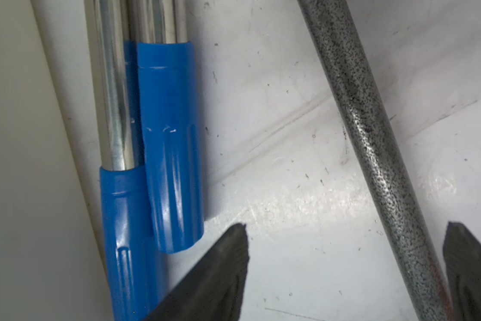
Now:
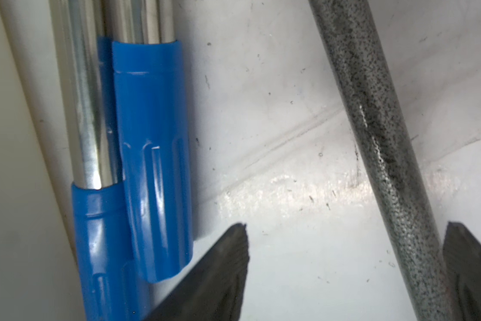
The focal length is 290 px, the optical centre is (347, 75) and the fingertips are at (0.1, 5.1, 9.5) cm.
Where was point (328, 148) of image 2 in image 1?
[320, 130]
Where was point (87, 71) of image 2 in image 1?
[115, 68]
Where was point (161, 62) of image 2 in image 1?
[177, 59]
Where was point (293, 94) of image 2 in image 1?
[288, 84]
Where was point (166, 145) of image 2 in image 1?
[181, 133]
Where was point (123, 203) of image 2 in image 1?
[145, 183]
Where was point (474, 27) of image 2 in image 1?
[437, 20]
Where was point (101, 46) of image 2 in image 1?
[127, 48]
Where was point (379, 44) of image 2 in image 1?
[356, 34]
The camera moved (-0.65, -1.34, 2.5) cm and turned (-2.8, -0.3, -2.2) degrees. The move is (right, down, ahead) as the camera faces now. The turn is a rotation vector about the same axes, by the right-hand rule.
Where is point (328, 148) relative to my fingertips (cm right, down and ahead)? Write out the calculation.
Match in image 1: (320, 130)
Lens distortion: small
Corrected for the turn = (320, 130) rotated by (2.8, 0.3, 2.2) degrees = (320, 114)
Shift in y = 114 - 148 = -34 px
Pixels from centre = 114 - 75 = 39 px
Depth = (focal length * move down - pixels from centre * move ahead) / shift = (290 * (-1.34) - 39 * 2.5) / (-34) = (-388.6 - 97.5) / (-34) = -486.1 / (-34) = 14.3 cm
Right of the camera ≈ -0.9 cm
Down from the camera ≈ 3.3 cm
Offset = (right, down, depth) - fingertips = (-0.9, 3.3, 14.3) - (0.1, 5.1, 9.5) = (-1.0, -1.8, 4.8) cm
If I closed now, would that point be between the fingertips? no
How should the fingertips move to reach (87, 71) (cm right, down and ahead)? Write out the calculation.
Match in image 1: (115, 68)
Lens distortion: small
Corrected for the turn = (115, 68) rotated by (2.8, 0.3, 2.2) degrees = (117, 45)
Shift in x = 117 - 87 = 30 px
Pixels from centre = 117 - 347 = -230 px
Depth = (focal length * move right - pixels from centre * move ahead) / shift = (290 * (-0.65) - (-230) * 2.5) / 30 = (-188.5 - (-575)) / 30 = 386.5 / 30 = 12.9 cm
Right of the camera = (x - centre x) * depth / focal length = (87 - 347) * 12.9 / 290 = -11.6 cm
Down from the camera = (y - centre y) * depth / focal length = (71 - 75) * 12.9 / 290 = -0.2 cm
Offset = (right, down, depth) - fingertips = (-11.6, -0.2, 12.9) - (0.1, 5.1, 9.5) = (-11.7, -5.3, 3.4) cm
If I closed now, would that point be between the fingertips? no
